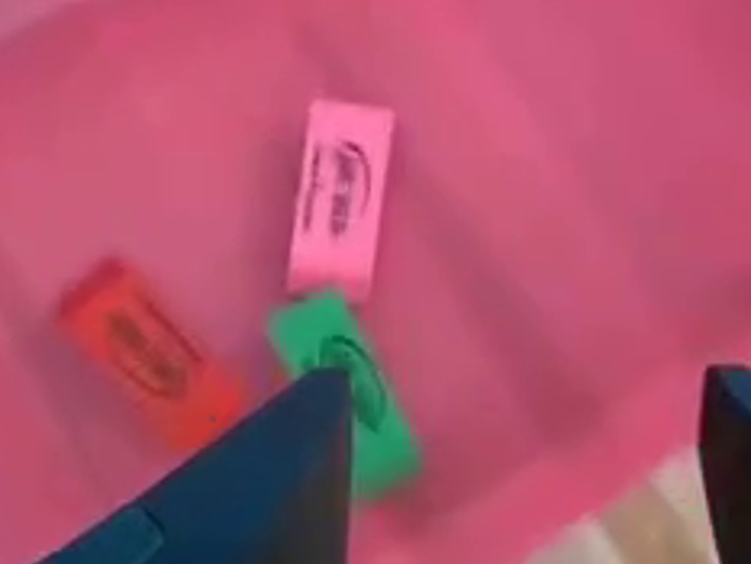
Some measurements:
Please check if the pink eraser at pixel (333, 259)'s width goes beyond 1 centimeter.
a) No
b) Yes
b)
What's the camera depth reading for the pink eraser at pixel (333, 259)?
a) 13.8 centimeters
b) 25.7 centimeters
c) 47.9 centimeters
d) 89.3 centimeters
b)
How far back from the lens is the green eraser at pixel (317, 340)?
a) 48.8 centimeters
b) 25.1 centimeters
b)
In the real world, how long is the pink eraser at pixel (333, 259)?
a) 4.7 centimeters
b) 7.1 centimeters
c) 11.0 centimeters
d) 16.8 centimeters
a)
